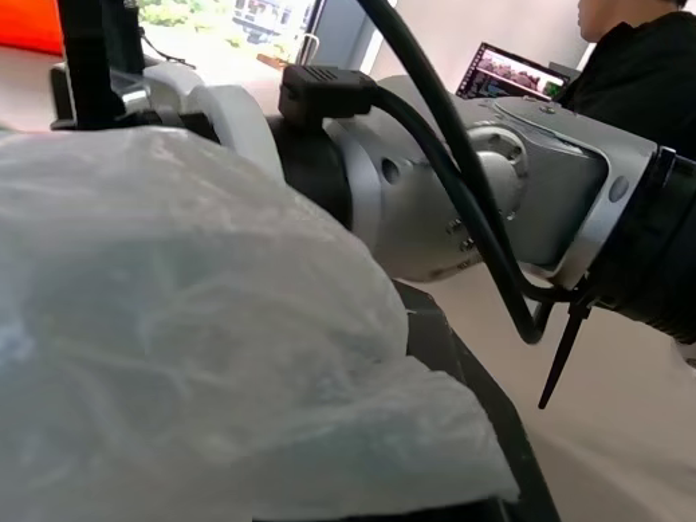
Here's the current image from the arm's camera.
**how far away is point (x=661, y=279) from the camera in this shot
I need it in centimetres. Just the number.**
17.0

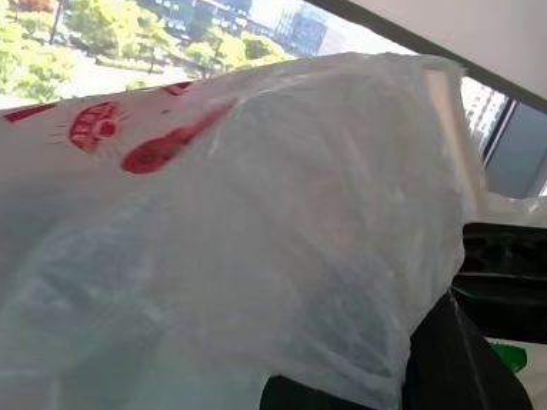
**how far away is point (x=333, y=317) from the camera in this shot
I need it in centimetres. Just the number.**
6.9

